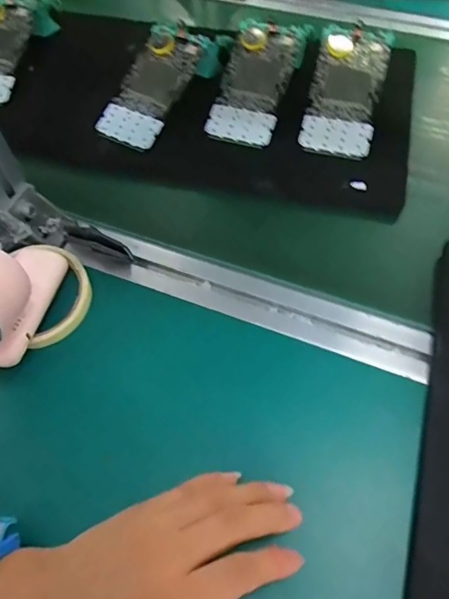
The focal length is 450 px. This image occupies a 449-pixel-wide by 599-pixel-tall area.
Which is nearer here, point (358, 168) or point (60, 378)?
point (60, 378)

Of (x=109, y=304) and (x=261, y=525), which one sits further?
(x=109, y=304)

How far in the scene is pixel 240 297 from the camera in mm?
382

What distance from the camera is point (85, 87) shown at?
591 millimetres

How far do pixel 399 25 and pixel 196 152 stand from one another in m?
0.34

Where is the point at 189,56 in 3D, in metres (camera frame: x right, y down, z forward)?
(-0.036, -0.250, 0.466)

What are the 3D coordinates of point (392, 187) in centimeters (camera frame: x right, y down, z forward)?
(15.6, -10.4, 42.0)

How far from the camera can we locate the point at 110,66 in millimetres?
604

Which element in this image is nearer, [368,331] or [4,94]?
[368,331]

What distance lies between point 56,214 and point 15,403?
0.17 metres

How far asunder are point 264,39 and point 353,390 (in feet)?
1.20

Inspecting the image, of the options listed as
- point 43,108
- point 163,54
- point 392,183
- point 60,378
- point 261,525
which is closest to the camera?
point 261,525

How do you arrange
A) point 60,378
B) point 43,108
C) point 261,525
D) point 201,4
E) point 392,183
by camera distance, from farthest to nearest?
point 201,4
point 43,108
point 392,183
point 60,378
point 261,525

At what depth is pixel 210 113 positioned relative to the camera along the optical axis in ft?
1.52

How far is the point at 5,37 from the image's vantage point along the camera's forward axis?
1.662 feet

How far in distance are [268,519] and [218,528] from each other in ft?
0.10

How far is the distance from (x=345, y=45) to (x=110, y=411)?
422 mm

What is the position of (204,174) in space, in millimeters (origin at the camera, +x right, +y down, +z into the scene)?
(-20, -125, 455)

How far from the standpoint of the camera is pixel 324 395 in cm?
38.0

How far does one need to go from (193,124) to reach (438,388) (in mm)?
333

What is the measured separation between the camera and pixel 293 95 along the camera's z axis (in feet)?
1.50

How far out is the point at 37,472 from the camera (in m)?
0.33

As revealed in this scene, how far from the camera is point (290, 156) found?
44.4 cm
